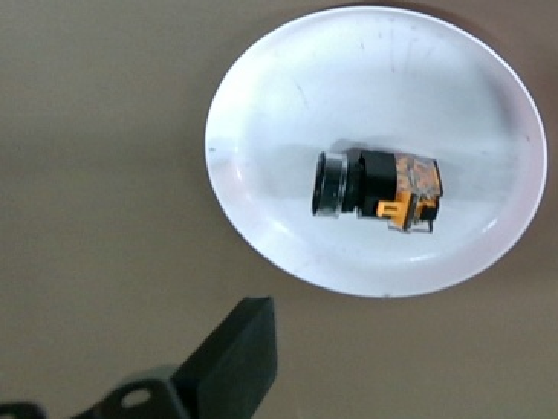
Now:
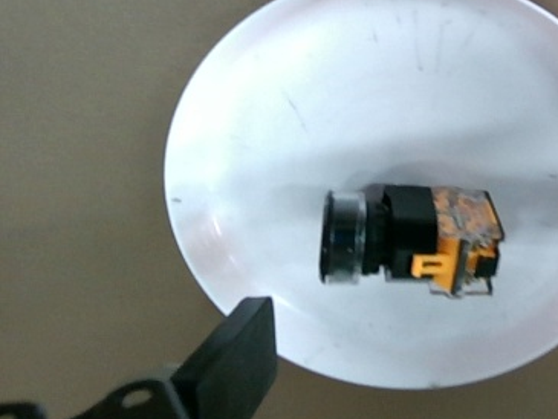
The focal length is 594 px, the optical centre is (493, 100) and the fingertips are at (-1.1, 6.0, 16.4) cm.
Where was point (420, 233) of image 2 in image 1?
[384, 186]
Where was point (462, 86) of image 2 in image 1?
[422, 85]
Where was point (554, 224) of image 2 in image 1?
[482, 187]
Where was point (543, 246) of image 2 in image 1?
[473, 202]
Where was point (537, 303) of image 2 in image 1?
[466, 242]
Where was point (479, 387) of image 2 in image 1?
[420, 299]
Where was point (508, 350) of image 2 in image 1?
[442, 274]
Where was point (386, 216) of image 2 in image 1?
[361, 172]
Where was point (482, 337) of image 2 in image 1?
[423, 263]
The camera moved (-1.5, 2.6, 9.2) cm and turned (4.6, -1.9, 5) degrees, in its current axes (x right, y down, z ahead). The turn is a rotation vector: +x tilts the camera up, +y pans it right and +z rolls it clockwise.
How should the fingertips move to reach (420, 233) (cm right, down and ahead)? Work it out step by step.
Match in image 1: (384, 186)
Lens distortion: small
With the camera's turn undone = (384, 186) rotated by (-4.6, 1.9, -5) degrees = (413, 243)
Shift in y = 243 − 233 = 10 px
Pixels from centre = 243 − 100 = 143 px
Depth = (focal length × move down − pixels from centre × move ahead) / shift = (594 × 2.6 − 143 × 9.2) / 10 = (1544.4 − 1315.6) / 10 = 228.8 / 10 = 22.9 cm
Right of the camera = (x − centre x) × depth / focal length = (420 − 493) × 22.9 / 594 = -2.8 cm
Down from the camera = (y − centre y) × depth / focal length = (233 − 100) × 22.9 / 594 = 5.1 cm
From the fingertips = (right, down, depth) − fingertips = (-2.8, 5.1, 22.9) − (-1.1, 6.0, 16.4) = (-1.7, -0.9, 6.5) cm
Between the fingers? no
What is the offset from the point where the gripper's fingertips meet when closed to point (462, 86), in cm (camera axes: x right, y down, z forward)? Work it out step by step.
Match in image 1: (422, 85)
Lens distortion: small
With the camera's turn undone = (422, 85) rotated by (-4.6, 1.9, -5) degrees = (443, 138)
Shift in y = 138 − 86 = 52 px
Pixels from centre = 138 − 100 = 38 px
Depth = (focal length × move down − pixels from centre × move ahead) / shift = (594 × 2.6 − 38 × 9.2) / 52 = (1544.4 − 349.6) / 52 = 1194.8 / 52 = 23.0 cm
Right of the camera = (x − centre x) × depth / focal length = (462 − 493) × 23.0 / 594 = -1.2 cm
Down from the camera = (y − centre y) × depth / focal length = (86 − 100) × 23.0 / 594 = -0.5 cm
From the fingertips = (right, down, depth) − fingertips = (-1.2, -0.5, 23.0) − (-1.1, 6.0, 16.4) = (-0.1, -6.5, 6.6) cm
Between the fingers? no
